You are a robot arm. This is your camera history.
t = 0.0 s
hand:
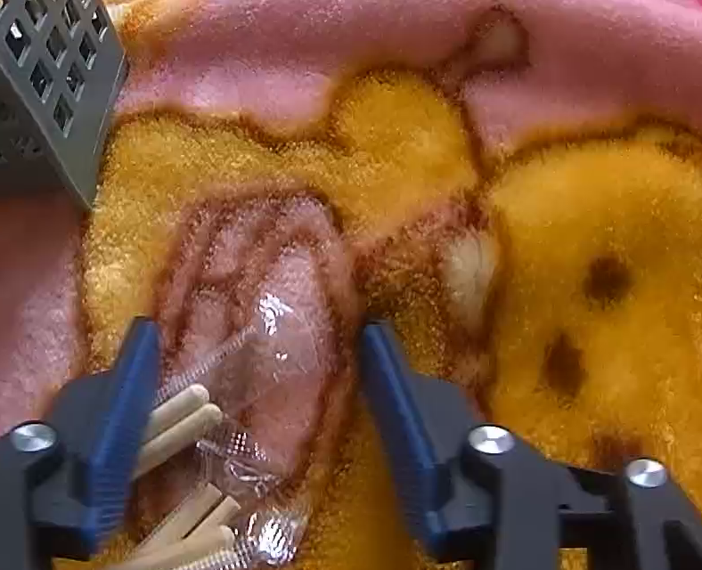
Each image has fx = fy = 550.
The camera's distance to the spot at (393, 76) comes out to 157 mm.
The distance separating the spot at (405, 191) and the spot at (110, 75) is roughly 105 mm.
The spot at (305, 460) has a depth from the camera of 115 mm.
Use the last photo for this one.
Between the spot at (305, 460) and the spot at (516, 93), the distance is 116 mm.
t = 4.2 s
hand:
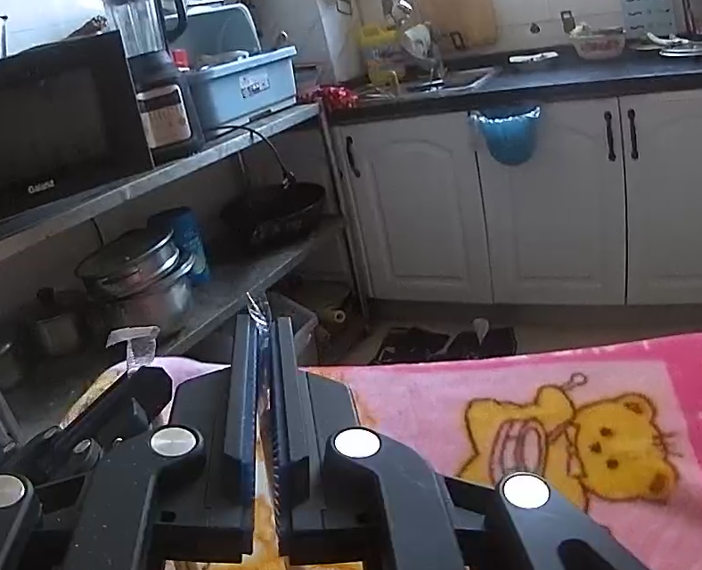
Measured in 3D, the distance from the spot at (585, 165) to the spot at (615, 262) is 287 mm.
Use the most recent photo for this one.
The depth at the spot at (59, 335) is 1073 mm.
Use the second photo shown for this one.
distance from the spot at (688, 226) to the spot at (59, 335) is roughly 1556 mm
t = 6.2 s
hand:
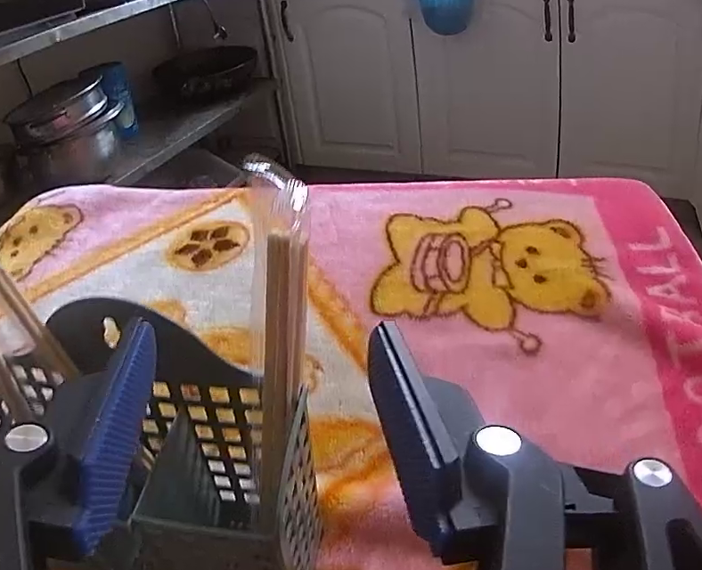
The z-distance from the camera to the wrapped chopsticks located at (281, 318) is 205 mm.
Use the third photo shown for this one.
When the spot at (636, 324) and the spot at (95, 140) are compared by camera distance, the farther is the spot at (95, 140).
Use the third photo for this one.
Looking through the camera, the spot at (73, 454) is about 77 mm away.
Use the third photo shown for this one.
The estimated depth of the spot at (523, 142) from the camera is 1442 mm.
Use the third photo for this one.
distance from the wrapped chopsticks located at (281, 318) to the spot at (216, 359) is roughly 46 mm
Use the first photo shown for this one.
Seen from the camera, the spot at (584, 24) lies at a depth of 147 mm.
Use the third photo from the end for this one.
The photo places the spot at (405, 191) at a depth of 141 mm.
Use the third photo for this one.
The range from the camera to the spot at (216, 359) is 231 mm.
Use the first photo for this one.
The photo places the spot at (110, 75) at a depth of 159 mm.
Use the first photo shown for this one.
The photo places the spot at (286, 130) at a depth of 152 mm.
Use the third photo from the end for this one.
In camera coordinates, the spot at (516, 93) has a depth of 150 mm.
